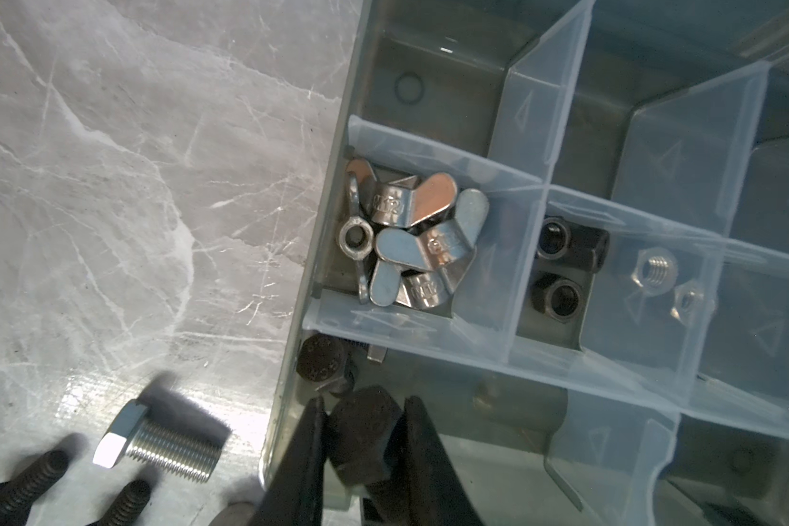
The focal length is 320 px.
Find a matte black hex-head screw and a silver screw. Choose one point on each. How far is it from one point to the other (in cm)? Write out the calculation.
Matte black hex-head screw: at (133, 499), depth ≈ 15.2 cm
Silver screw: at (135, 437), depth ≈ 14.5 cm
Difference in the image plane ≈ 3.3 cm
Depth difference = 15.2 - 14.5 = 0.7 cm
Total distance = sqrt(difference in the image plane^2 + depth difference^2) = sqrt(3.3^2 + 0.7^2) = 3.4 cm
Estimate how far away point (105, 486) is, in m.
0.162
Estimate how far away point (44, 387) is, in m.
0.157
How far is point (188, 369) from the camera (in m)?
0.162
